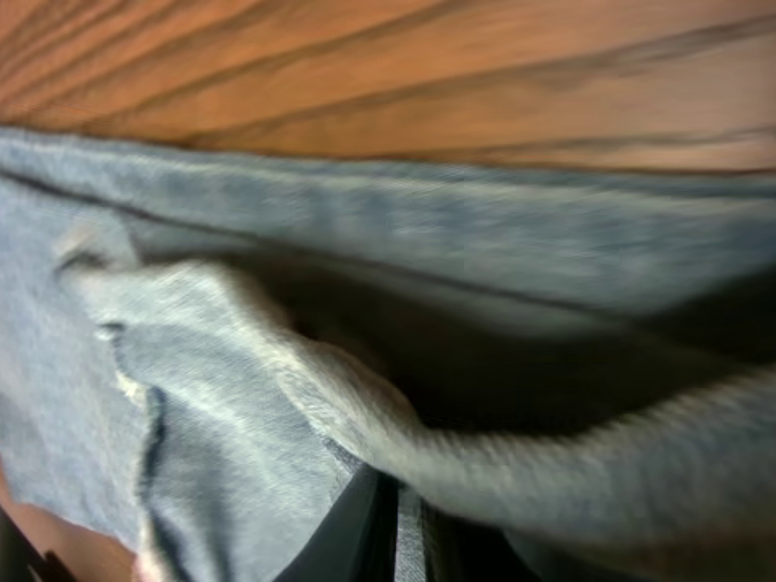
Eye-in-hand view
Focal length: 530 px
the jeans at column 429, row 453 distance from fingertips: 1.1 centimeters
